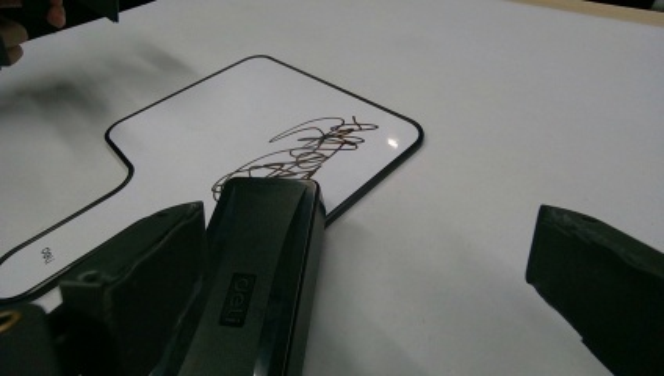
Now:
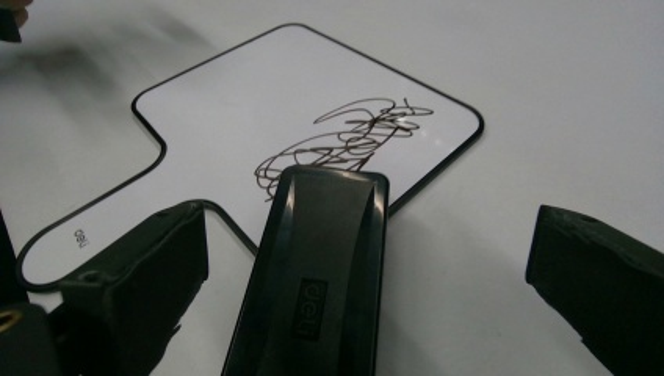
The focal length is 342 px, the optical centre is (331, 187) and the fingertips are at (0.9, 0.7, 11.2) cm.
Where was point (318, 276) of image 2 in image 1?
[248, 271]
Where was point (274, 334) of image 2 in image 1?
[204, 323]
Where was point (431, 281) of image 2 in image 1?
[366, 276]
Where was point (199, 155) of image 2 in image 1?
[162, 176]
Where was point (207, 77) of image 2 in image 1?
[177, 106]
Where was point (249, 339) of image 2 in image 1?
[182, 327]
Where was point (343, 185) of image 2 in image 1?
[278, 191]
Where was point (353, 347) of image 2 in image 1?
[273, 330]
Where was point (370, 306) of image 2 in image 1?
[291, 294]
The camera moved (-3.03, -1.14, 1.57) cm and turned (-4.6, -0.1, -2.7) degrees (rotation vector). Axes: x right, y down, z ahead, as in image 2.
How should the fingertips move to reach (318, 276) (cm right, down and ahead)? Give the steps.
Match in image 1: (248, 271)
Lens distortion: small
With the camera's turn undone = (248, 271) rotated by (4.6, 0.1, 2.7) degrees = (247, 238)
Parallax in x = 247 - 318 = -71 px
Pixels from centre = 247 - 331 = -84 px
Depth = (focal length * move right - pixels from centre * move ahead) / parallax = (342 * (-3.03) - (-84) * 1.57) / (-71) = (-1036.26 - (-131.88)) / (-71) = -904.38 / (-71) = 12.7 cm
Right of the camera = (x - centre x) * depth / focal length = (318 - 331) * 12.7 / 342 = -0.5 cm
Down from the camera = (y - centre y) * depth / focal length = (276 - 187) * 12.7 / 342 = 3.3 cm
From the fingertips = (right, down, depth) - fingertips = (-0.5, 3.3, 12.7) - (0.9, 0.7, 11.2) = (-1.4, 2.6, 1.5) cm
Between the fingers? no
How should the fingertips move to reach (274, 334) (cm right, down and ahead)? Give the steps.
Match in image 1: (204, 323)
Lens distortion: small
With the camera's turn undone = (204, 323) rotated by (4.6, 0.1, 2.7) degrees = (203, 286)
Parallax in x = 203 - 274 = -71 px
Pixels from centre = 203 - 331 = -128 px
Depth = (focal length * move right - pixels from centre * move ahead) / parallax = (342 * (-3.03) - (-128) * 1.57) / (-71) = (-1036.26 - (-200.96)) / (-71) = -835.3 / (-71) = 11.8 cm
Right of the camera = (x - centre x) * depth / focal length = (274 - 331) * 11.8 / 342 = -2.0 cm
Down from the camera = (y - centre y) * depth / focal length = (334 - 187) * 11.8 / 342 = 5.1 cm
From the fingertips = (right, down, depth) - fingertips = (-2.0, 5.1, 11.8) - (0.9, 0.7, 11.2) = (-2.9, 4.4, 0.6) cm
Between the fingers? no
